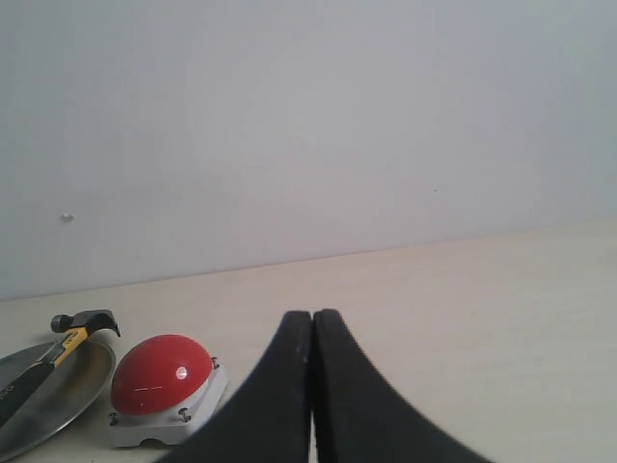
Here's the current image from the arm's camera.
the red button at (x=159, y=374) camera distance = 42.6 centimeters.
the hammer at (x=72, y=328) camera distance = 61.3 centimeters.
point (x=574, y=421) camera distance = 37.6 centimeters.
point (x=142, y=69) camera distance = 65.2 centimeters.
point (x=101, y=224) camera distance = 74.7 centimeters.
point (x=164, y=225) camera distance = 74.1 centimeters.
